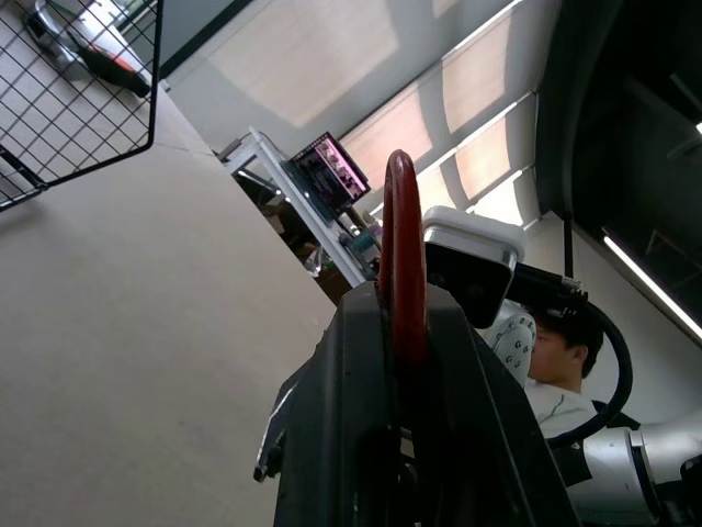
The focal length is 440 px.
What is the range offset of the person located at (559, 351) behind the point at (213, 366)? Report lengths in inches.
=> 24.7 inches
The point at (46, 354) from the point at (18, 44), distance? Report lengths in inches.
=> 11.9 inches
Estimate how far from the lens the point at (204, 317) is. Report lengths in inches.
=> 13.2 inches
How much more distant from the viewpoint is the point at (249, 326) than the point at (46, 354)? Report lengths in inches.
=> 7.7 inches
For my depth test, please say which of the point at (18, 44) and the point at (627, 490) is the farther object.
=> the point at (18, 44)
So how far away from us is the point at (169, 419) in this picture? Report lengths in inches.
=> 9.2 inches
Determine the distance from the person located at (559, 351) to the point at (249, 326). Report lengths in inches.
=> 30.5 inches
